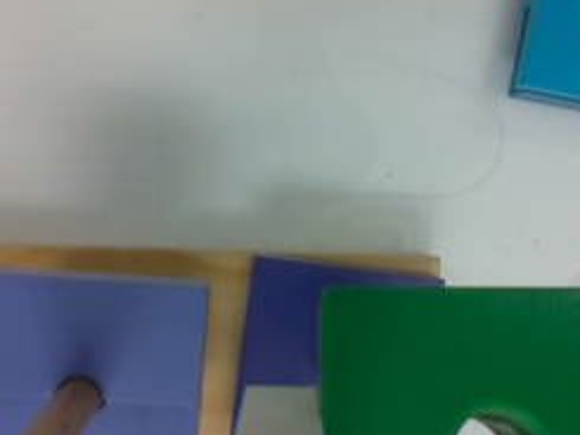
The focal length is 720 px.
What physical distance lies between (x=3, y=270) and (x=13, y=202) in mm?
91

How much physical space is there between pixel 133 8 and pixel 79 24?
0.081 ft

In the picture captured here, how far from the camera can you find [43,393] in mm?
235

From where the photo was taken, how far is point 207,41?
325 millimetres

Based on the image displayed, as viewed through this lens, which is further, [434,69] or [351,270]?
[434,69]

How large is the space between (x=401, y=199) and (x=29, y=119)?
0.168m

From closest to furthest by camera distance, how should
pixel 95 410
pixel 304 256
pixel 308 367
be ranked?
pixel 95 410 < pixel 308 367 < pixel 304 256

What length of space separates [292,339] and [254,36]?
135 millimetres

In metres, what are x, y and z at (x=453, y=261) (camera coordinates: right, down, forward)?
(0.076, 0.020, 0.334)

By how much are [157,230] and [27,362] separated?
10.3cm

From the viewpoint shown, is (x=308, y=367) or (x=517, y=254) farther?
(x=517, y=254)

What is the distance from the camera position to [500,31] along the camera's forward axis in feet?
1.090

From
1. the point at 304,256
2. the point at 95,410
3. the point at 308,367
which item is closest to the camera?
the point at 95,410

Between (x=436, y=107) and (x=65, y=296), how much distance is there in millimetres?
185

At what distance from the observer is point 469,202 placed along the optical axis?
1.096 ft

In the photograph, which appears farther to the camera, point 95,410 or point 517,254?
point 517,254

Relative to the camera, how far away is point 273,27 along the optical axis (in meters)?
0.326

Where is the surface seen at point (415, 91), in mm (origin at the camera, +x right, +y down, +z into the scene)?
(57, -58, 331)

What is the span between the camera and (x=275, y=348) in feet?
0.977

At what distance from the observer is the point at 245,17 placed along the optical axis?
325 mm

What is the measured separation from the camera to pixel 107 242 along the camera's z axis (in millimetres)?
324

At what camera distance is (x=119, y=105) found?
1.061 feet

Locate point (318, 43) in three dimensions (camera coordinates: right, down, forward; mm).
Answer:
(13, -78, 327)
